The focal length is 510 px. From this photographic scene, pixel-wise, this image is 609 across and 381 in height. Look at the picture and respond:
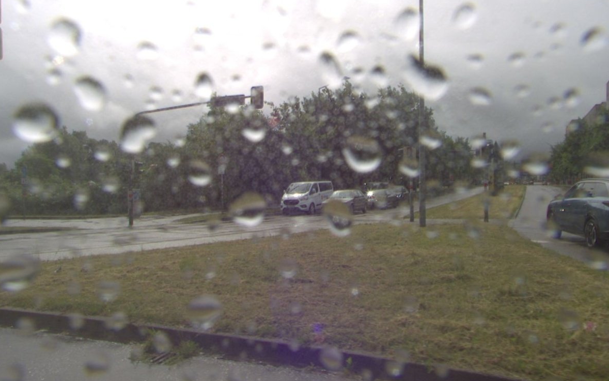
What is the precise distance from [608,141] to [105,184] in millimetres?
58906

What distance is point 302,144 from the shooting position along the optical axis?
126ft

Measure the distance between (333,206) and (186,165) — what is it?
13089mm

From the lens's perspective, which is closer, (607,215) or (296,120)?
(607,215)

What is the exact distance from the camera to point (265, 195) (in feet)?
146

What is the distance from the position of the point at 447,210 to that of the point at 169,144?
757 inches

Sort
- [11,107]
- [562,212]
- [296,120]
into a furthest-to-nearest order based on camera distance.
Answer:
[296,120], [562,212], [11,107]

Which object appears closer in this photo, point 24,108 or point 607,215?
point 24,108

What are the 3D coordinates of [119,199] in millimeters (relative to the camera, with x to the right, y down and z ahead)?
(-12164, 575, 32939)

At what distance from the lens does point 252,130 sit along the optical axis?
120 feet

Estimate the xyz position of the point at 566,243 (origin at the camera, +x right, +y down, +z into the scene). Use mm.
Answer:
(7031, 1373, 13841)

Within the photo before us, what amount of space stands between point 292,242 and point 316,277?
15.4 feet

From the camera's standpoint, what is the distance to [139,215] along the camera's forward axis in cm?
2974

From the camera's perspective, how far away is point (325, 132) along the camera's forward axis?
150 feet

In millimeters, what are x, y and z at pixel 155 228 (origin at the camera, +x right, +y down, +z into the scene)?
(-6389, 1567, 21483)

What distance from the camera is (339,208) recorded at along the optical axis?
93.1 feet

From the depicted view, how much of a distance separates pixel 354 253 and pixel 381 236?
138 inches

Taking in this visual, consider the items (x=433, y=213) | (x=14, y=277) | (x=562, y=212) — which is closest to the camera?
(x=14, y=277)

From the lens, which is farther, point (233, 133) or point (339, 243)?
point (233, 133)

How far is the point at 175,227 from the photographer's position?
22.7 metres

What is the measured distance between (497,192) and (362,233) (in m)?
40.7

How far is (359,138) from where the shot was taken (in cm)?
4826

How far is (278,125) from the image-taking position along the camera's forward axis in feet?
124
